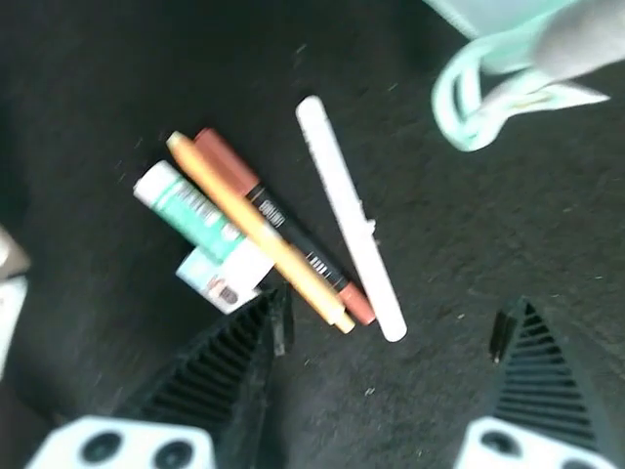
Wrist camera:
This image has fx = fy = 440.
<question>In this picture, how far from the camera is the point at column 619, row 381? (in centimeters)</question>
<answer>28.3 centimetres</answer>
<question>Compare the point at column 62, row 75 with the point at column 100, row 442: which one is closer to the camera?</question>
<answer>The point at column 100, row 442</answer>
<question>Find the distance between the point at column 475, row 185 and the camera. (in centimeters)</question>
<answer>26.7 centimetres</answer>
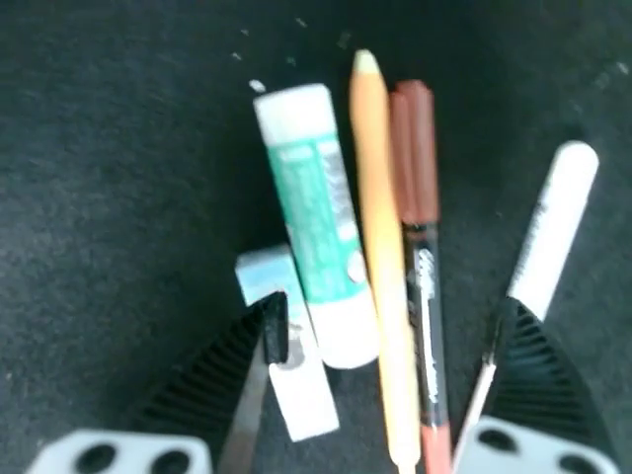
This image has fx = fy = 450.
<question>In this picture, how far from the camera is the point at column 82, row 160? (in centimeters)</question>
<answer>13.8 centimetres</answer>
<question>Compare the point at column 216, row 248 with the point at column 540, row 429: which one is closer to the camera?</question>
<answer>The point at column 540, row 429</answer>
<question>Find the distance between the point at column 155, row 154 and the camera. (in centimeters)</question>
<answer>14.2 centimetres</answer>
